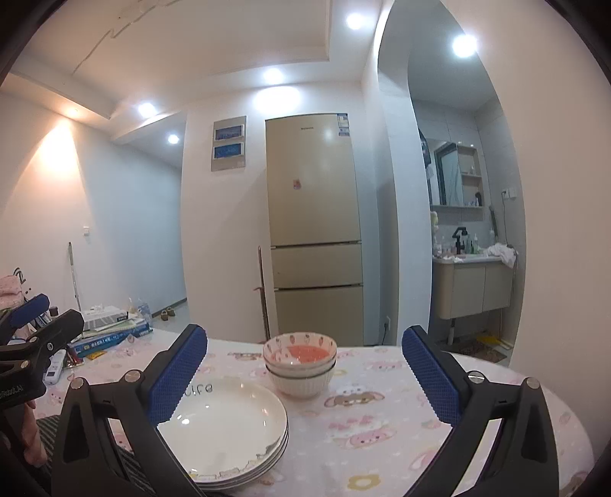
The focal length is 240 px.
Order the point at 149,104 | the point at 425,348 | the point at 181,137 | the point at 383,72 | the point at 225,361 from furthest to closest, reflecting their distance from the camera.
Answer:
1. the point at 181,137
2. the point at 149,104
3. the point at 383,72
4. the point at 225,361
5. the point at 425,348

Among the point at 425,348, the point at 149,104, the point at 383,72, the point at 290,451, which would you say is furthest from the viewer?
the point at 149,104

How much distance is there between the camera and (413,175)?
4.352ft

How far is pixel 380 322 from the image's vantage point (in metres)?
1.800

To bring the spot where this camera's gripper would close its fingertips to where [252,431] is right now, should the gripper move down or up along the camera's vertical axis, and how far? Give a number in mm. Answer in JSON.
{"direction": "down", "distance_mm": 196}

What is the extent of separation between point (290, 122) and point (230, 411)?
1.455 metres

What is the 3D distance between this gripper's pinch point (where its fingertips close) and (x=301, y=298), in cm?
123.0

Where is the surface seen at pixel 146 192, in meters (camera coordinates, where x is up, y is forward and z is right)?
(0.939, 2.714, -2.290)

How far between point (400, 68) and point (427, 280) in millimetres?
1510

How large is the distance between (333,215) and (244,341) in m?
1.300

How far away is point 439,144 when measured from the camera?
1712mm

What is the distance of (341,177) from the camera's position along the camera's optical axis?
4.222 ft

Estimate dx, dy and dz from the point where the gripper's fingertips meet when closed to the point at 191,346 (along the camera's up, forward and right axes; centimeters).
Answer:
(-0.3, -3.9, -5.2)

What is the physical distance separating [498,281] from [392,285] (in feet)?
2.935

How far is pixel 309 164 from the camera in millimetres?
1291

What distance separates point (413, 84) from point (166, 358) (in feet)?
7.701

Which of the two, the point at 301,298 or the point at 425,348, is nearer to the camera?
the point at 425,348

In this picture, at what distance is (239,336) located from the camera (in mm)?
1886

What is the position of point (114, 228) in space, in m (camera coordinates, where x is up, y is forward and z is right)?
(0.364, 2.148, -2.326)

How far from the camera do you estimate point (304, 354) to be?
16.17 inches

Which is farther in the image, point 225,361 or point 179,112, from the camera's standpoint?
point 179,112

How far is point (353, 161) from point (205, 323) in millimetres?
1760

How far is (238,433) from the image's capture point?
24.0 centimetres

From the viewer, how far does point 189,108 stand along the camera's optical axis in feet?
5.876

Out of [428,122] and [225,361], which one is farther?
[428,122]

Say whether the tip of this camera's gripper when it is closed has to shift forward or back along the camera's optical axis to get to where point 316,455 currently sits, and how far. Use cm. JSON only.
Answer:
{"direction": "forward", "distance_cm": 8.4}

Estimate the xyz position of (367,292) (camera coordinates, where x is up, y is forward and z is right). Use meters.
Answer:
(-0.279, 1.829, 0.503)
